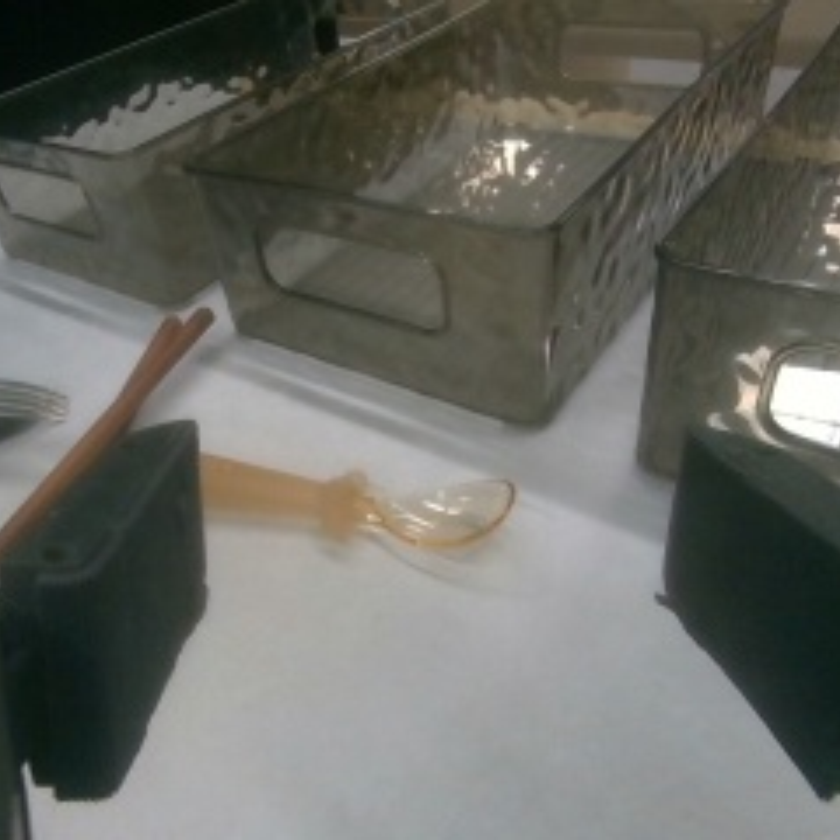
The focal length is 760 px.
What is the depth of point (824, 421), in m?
0.194
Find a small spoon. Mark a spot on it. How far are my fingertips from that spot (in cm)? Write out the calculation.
Where the fingertips would meet: at (426, 464), depth ≈ 11.2 cm
Small spoon: at (446, 516), depth ≈ 24.0 cm
Ahead = object depth − fingertip depth = 24.0 − 11.2 = 12.8 cm
Right of the fingertips ≈ 1.6 cm
Down from the fingertips ≈ 2.4 cm
Straight-line distance = √(ahead² + right² + down²) = √(12.8² + 1.6² + 2.4²) = 13.1 cm
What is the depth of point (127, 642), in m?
0.076
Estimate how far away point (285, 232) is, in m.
0.287
